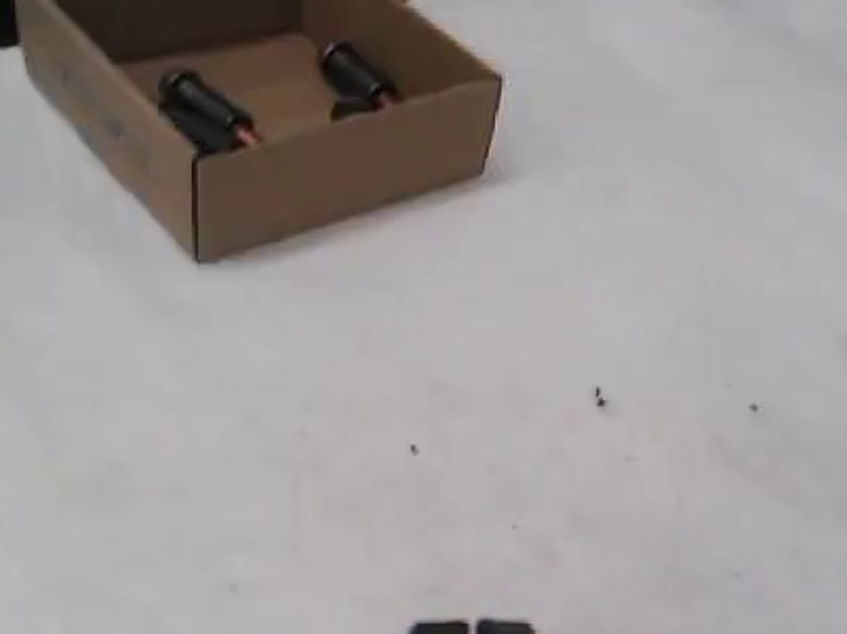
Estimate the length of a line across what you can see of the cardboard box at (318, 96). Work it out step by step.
Actual size ~ 18.1 cm
Endpoints: (70, 120), (500, 80)
Apparent size = sqrt((500 - 70)**2 + (120 - 80)**2) = 432 px
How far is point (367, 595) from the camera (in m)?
0.311
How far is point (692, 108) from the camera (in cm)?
55.8
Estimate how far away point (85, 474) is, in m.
0.324
